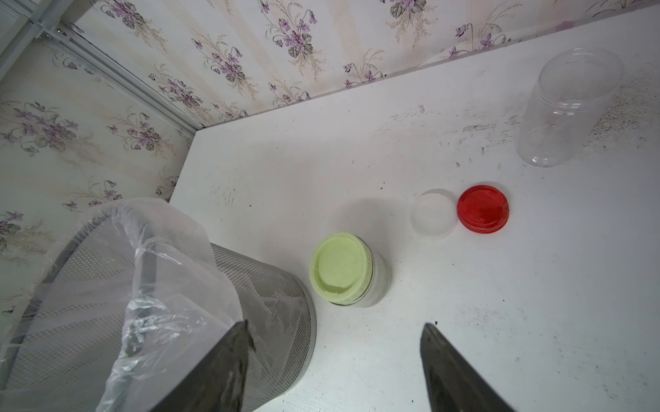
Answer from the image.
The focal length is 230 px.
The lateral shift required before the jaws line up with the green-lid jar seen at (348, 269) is 0.018 m right.
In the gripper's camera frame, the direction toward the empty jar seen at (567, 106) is up.
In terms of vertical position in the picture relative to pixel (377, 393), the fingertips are further up.
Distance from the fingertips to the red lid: 0.311 m.
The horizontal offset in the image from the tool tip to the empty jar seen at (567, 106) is 0.235 m right.
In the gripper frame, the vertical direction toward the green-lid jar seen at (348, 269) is down.
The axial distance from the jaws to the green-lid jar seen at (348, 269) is 0.155 m.
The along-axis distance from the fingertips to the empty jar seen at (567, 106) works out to 0.188 m.
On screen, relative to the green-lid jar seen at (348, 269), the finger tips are lower.
